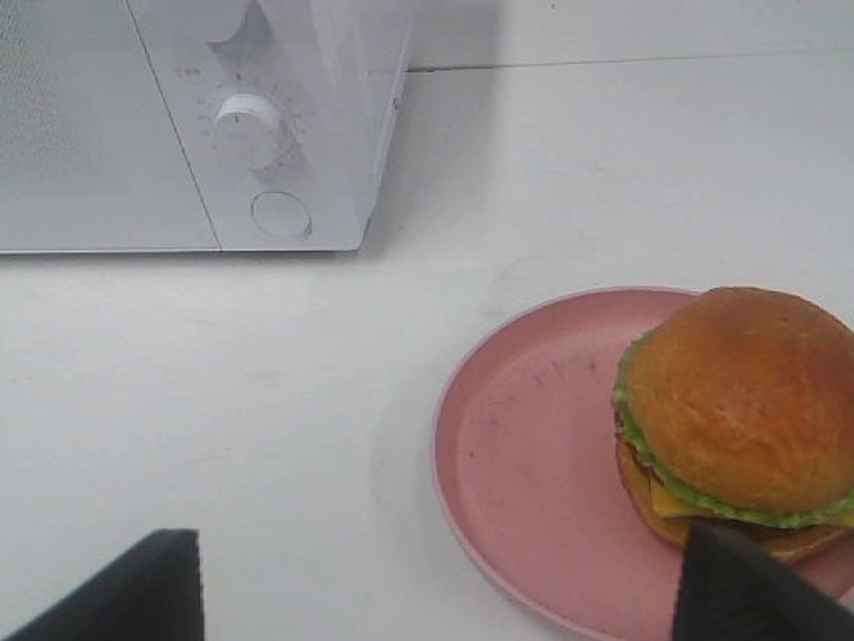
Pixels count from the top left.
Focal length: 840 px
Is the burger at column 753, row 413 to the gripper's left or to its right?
right

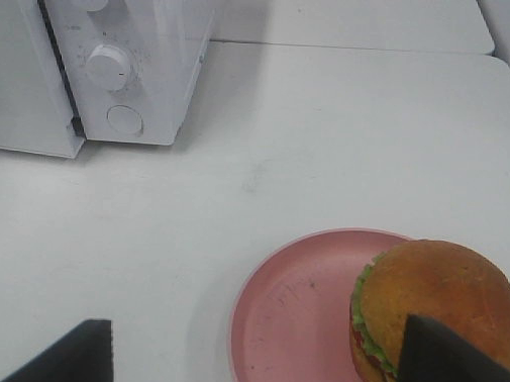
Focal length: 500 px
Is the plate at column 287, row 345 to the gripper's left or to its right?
right

